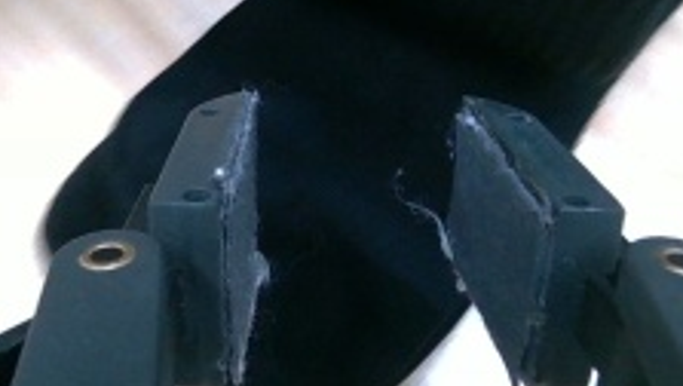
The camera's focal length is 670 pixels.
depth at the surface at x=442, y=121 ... 0.14 meters
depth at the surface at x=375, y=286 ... 0.11 meters
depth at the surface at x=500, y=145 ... 0.08 meters
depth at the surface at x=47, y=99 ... 0.16 meters
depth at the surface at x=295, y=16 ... 0.15 meters
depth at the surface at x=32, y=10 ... 0.17 meters
